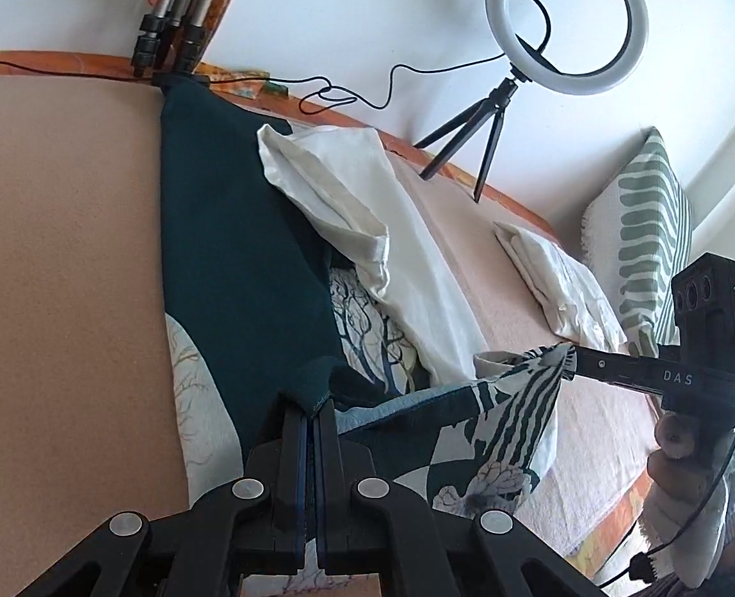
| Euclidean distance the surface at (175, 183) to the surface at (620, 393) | 64.3 cm |
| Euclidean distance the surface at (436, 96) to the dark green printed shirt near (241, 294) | 51.3 cm |
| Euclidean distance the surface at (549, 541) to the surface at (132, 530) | 29.3 cm |
